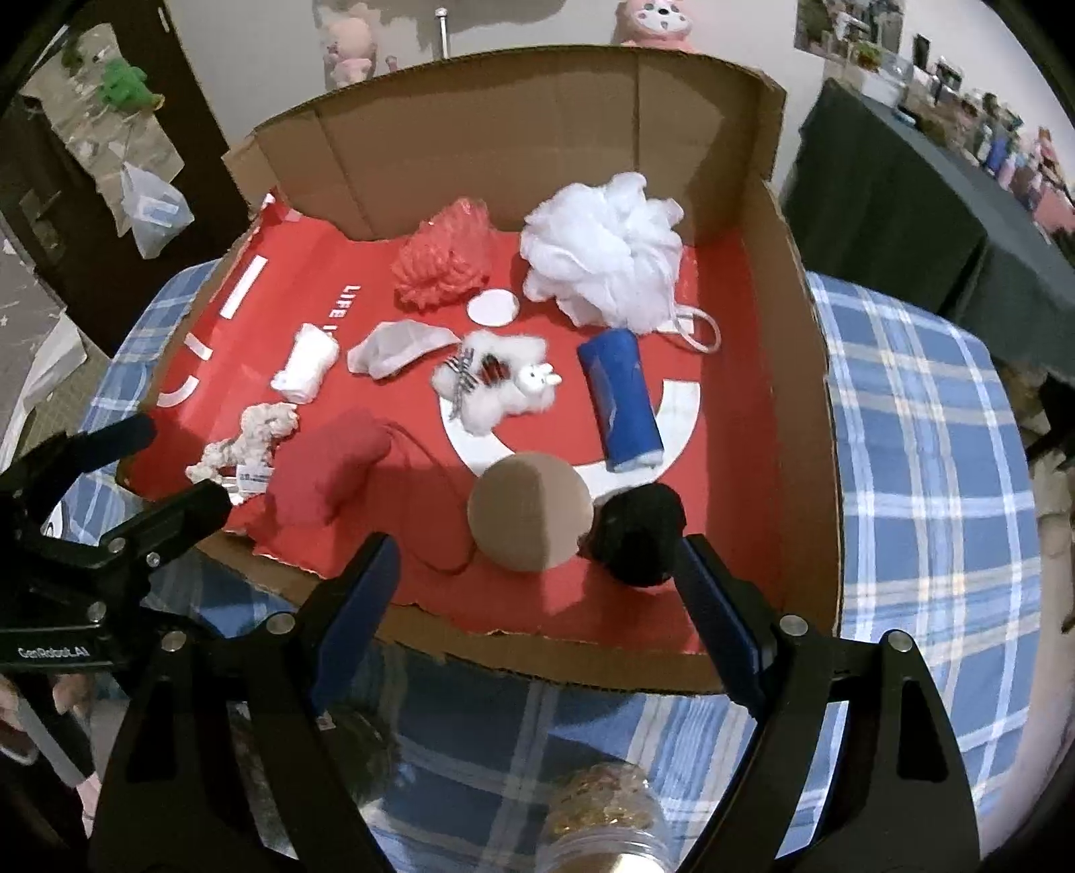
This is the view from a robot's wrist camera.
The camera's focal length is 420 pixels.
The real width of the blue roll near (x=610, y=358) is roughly 3 centimeters.
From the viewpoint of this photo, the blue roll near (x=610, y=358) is 20 centimeters away.
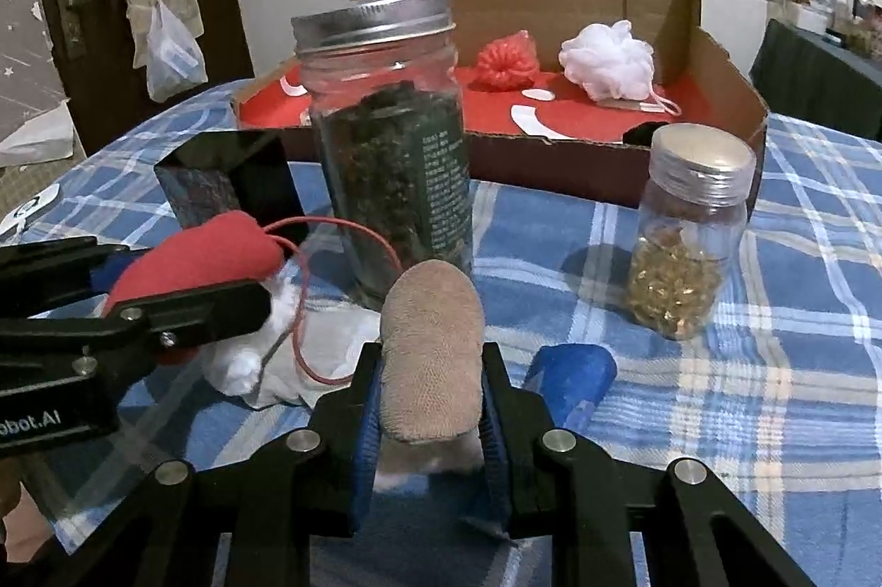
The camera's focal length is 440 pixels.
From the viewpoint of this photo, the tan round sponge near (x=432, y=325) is 10 centimeters away.
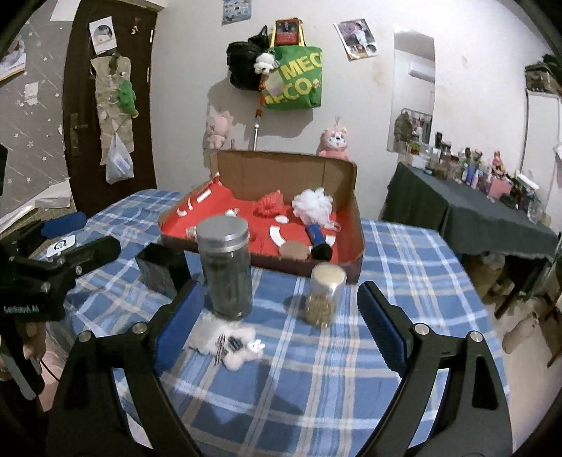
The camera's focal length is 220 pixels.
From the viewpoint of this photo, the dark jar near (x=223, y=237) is 20 centimeters away.
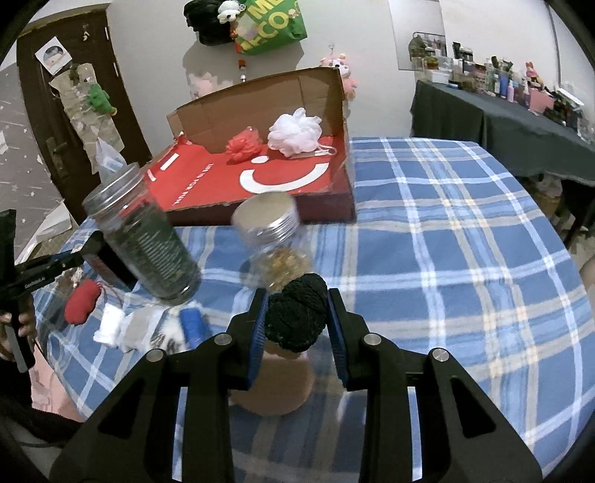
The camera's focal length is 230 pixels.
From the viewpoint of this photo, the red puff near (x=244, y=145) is 37 centimeters away.
